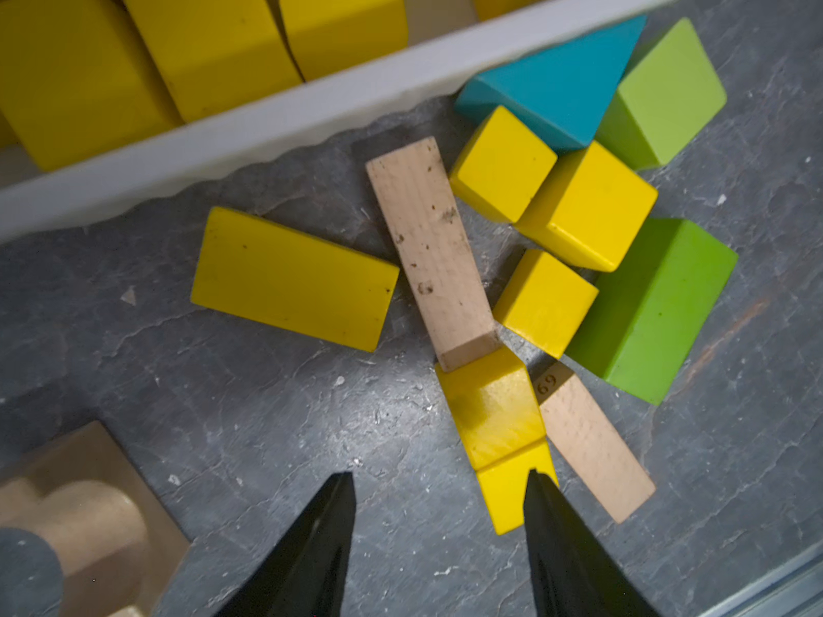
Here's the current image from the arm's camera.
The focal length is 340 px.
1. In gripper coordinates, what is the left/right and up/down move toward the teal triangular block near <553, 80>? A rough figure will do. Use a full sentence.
The gripper should go 34 millimetres to the right and 96 millimetres up.
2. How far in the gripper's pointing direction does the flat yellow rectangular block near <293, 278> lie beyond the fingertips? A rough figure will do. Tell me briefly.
40 millimetres.
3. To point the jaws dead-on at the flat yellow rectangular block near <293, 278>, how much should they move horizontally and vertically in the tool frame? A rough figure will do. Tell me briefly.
You'd go 46 millimetres to the left and 44 millimetres up.
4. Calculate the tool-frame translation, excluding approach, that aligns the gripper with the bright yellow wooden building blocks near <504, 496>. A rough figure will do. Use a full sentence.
The gripper should go 25 millimetres to the right and 30 millimetres down.
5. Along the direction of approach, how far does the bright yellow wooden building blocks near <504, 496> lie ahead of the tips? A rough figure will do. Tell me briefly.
20 millimetres from the fingertips.
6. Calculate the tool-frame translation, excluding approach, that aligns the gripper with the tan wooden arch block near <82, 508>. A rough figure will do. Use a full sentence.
Move the gripper 121 millimetres to the left and 24 millimetres down.
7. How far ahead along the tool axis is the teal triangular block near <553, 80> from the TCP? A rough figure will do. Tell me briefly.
Looks like 54 millimetres.
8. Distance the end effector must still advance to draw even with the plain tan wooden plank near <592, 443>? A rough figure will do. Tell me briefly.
Still 43 millimetres.
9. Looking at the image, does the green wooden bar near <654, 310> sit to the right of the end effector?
Yep.
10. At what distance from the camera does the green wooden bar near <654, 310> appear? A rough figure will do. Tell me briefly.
The green wooden bar near <654, 310> sits about 123 millimetres away.
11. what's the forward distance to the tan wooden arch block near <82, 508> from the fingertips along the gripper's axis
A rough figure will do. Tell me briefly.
The tan wooden arch block near <82, 508>: 12 millimetres.
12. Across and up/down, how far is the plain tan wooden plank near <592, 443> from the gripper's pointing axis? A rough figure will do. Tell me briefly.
Move 67 millimetres to the right and 30 millimetres down.
